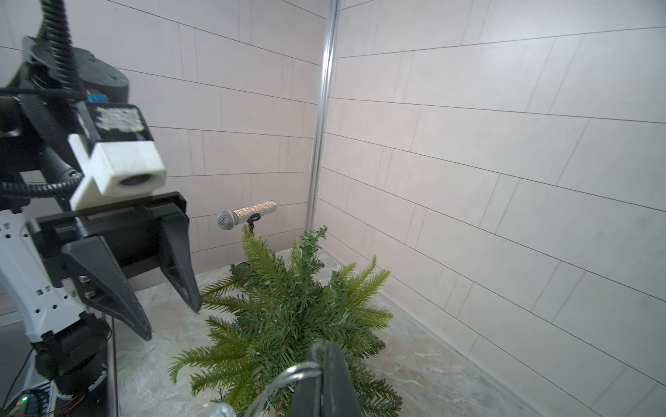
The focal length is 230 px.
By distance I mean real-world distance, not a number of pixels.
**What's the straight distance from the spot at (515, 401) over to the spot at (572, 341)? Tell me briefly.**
roughly 18.4 cm

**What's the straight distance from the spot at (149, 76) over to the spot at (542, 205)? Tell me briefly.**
roughly 96.2 cm

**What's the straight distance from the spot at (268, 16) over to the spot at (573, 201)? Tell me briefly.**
roughly 88.2 cm

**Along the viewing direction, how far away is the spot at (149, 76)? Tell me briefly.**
The depth is 59.6 cm.

